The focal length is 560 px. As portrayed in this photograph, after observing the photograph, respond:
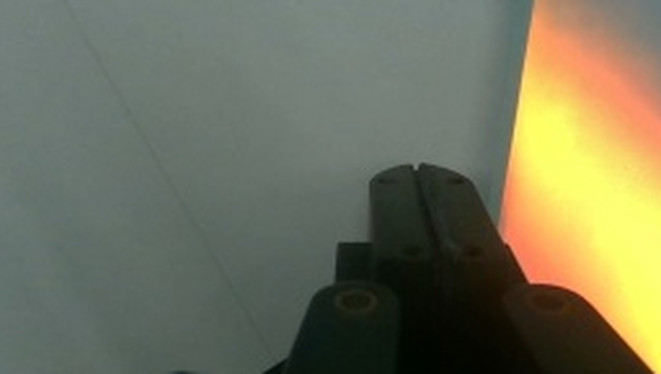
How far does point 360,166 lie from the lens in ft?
0.39

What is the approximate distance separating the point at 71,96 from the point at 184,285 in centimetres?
5.3

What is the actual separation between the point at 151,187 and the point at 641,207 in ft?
0.34

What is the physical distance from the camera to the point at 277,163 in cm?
12.2

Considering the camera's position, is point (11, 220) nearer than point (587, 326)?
No

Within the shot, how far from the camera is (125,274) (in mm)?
124

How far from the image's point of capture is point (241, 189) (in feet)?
0.40

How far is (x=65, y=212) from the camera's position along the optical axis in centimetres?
13.0

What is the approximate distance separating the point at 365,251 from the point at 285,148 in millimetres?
43

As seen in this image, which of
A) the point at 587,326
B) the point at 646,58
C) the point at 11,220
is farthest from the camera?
the point at 11,220

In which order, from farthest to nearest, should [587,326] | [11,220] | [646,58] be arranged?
1. [11,220]
2. [646,58]
3. [587,326]

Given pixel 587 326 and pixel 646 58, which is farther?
pixel 646 58

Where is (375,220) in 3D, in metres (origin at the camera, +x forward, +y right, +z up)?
(0.085, 0.007, -0.005)

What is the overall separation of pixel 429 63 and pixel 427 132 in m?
0.01

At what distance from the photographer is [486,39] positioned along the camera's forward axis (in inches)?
4.64

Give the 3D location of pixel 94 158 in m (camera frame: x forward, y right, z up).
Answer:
(0.131, -0.053, 0.006)

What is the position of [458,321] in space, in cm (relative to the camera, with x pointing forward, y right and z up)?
(7.6, 1.7, -1.8)

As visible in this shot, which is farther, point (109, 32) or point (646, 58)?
point (109, 32)

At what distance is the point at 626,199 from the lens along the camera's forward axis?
0.11 meters

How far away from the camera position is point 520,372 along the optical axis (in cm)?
6.3

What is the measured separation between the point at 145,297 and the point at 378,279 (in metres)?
0.07

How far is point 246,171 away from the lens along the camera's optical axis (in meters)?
0.12

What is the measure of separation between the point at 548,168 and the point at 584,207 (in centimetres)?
1.0
